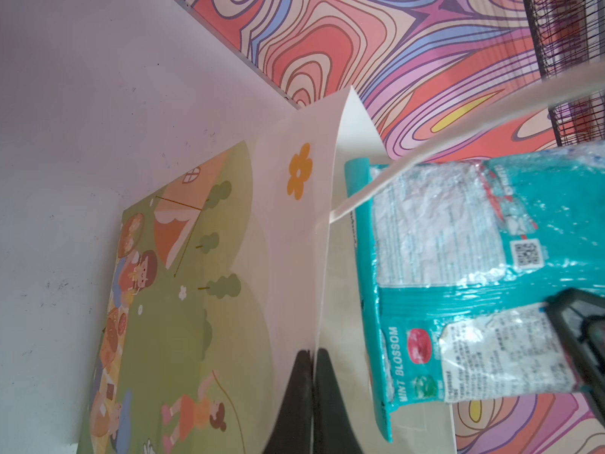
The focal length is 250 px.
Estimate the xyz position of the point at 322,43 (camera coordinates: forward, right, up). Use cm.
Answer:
(47.0, 3.9, 32.1)

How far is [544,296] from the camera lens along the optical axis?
0.11 meters

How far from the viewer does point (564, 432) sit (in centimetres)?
59.3

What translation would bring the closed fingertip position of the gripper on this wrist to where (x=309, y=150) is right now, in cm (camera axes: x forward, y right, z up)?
(1.6, 0.2, 8.1)

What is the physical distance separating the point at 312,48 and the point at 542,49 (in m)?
0.40

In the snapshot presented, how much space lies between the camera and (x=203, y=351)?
131 millimetres

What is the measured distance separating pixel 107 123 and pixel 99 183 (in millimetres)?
72

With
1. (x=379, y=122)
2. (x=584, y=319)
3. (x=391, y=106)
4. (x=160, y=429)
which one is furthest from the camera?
(x=379, y=122)

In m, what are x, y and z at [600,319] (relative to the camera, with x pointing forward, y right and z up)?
(0.102, 0.122, -0.036)

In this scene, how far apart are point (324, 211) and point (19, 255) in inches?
11.53

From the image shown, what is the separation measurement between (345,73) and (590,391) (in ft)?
1.78

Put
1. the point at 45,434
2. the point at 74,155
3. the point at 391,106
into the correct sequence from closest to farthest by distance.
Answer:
the point at 45,434
the point at 74,155
the point at 391,106

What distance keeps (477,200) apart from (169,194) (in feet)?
0.66

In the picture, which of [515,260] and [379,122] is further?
[379,122]

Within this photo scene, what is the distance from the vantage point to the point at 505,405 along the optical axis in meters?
0.69

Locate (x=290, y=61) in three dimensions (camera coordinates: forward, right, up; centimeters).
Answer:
(50.3, -2.2, 30.9)

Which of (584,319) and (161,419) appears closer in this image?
(584,319)

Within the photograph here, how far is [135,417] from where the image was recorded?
166 millimetres

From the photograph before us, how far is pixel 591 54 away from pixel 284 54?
51.6 centimetres

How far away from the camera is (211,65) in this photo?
0.42 meters

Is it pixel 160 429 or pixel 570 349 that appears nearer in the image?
pixel 570 349

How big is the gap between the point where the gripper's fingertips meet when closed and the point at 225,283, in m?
0.06

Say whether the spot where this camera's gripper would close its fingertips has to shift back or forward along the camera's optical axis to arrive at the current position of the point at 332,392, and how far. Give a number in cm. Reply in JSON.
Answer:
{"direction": "back", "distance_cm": 2.2}

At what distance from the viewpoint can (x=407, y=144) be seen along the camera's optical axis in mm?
654

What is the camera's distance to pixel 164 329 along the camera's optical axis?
0.16 metres

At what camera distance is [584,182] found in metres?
0.12

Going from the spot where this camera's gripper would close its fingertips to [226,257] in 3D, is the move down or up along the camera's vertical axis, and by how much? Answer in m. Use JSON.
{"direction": "up", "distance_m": 0.035}
